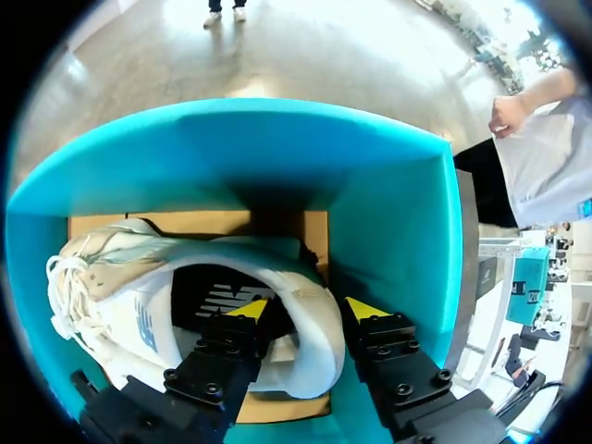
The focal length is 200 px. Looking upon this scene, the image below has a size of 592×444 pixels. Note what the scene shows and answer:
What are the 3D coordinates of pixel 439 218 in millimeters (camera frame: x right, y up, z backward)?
(49, 3, -62)

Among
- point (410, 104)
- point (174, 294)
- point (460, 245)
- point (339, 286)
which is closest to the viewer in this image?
point (460, 245)

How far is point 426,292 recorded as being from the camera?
0.223ft

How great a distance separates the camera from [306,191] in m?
0.120

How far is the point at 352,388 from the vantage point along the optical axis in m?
0.124

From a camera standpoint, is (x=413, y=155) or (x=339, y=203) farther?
(x=339, y=203)

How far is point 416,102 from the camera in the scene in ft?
4.133

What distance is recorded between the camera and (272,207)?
0.158 m

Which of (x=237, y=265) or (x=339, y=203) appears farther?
(x=339, y=203)

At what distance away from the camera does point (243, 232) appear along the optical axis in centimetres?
16.3

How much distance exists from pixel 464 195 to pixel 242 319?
1.191 feet

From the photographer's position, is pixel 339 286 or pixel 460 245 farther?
pixel 339 286

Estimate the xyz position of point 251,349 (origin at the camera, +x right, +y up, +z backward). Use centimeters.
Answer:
(-2.6, -5.4, -7.2)

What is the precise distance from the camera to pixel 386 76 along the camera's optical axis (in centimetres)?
118.8

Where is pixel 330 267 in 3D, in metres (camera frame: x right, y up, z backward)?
(0.020, -0.038, -0.178)

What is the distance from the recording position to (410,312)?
77mm

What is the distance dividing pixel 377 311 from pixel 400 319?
1.5 centimetres

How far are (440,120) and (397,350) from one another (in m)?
2.073

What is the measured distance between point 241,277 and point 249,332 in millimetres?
54

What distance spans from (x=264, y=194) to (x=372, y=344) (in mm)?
104

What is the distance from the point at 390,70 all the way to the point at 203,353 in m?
2.019

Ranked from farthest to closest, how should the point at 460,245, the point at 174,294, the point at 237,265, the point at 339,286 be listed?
the point at 339,286, the point at 174,294, the point at 237,265, the point at 460,245

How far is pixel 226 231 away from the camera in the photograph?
0.522 feet
